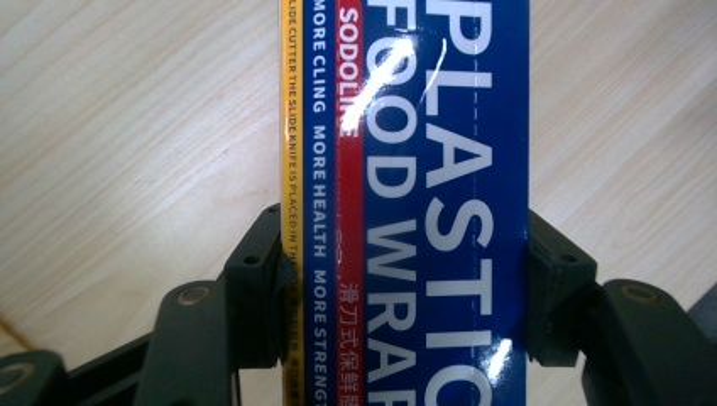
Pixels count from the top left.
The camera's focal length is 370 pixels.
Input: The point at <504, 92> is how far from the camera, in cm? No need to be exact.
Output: 8 centimeters
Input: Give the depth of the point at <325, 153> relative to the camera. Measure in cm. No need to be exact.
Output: 8 centimeters
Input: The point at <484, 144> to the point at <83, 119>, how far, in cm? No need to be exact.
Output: 18 centimeters
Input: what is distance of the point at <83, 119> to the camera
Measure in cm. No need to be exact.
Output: 17 centimeters
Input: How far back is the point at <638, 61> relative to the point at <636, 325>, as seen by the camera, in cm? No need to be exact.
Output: 15 centimeters
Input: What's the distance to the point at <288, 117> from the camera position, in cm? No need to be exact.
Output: 8 centimeters
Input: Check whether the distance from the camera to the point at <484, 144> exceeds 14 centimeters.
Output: no
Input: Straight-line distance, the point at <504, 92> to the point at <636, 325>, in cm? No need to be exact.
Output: 5 centimeters
